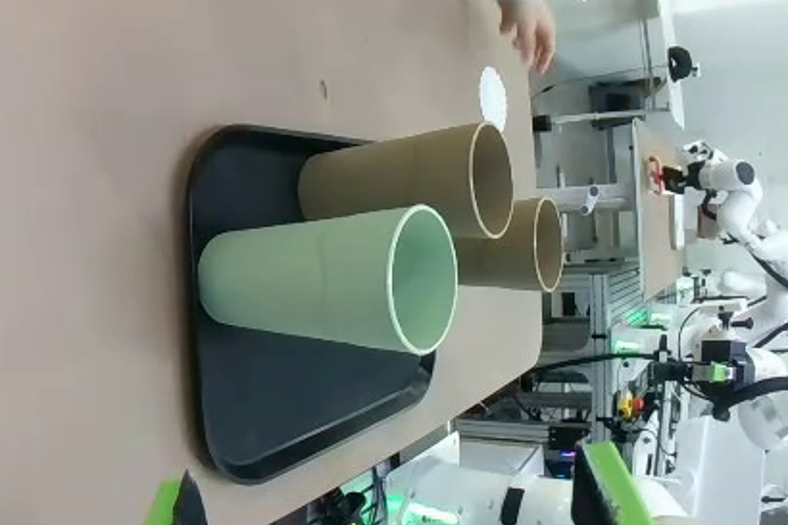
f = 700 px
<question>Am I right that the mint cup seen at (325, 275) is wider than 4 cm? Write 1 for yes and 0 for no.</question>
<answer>1</answer>
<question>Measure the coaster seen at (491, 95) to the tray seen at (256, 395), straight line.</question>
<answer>59.3 cm</answer>
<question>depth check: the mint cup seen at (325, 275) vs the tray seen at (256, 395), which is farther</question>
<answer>the tray</answer>
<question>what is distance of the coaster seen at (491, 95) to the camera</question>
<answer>95.0 cm</answer>
